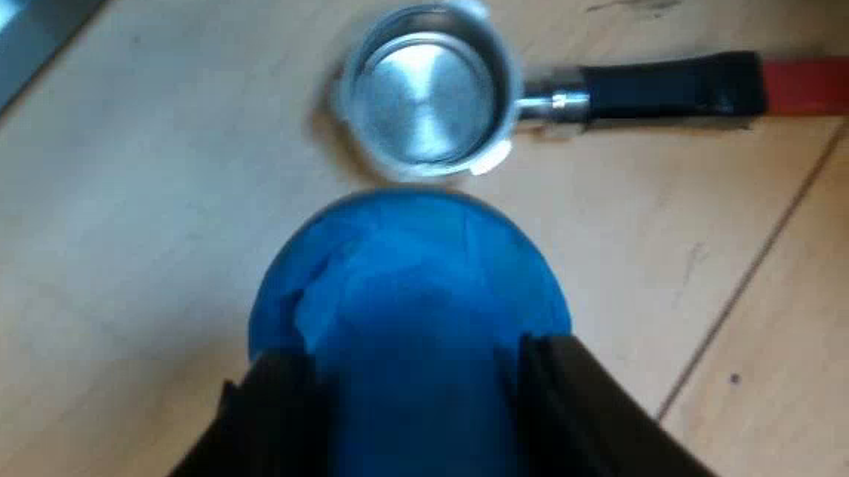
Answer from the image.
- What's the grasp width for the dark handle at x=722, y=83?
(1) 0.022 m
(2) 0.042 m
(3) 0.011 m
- 1
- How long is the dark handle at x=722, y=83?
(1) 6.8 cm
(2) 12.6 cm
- 1
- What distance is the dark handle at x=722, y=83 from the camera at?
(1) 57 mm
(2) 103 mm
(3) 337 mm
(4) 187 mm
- 3
